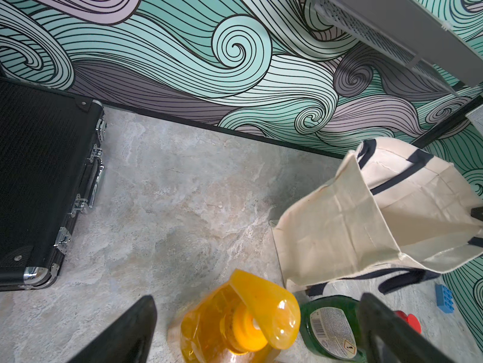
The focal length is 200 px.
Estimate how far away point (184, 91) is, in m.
0.492
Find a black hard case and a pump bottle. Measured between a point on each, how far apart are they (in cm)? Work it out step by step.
Black hard case: at (23, 182), depth ≈ 27.3 cm
Pump bottle: at (237, 321), depth ≈ 15.3 cm
Gap across the image ≈ 31.5 cm
Depth gap = 27.3 - 15.3 = 12.0 cm
Straight-line distance = √(gap across the image² + depth gap²) = √(31.5² + 12.0²) = 33.7 cm
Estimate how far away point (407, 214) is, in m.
0.472
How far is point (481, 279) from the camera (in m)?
0.636
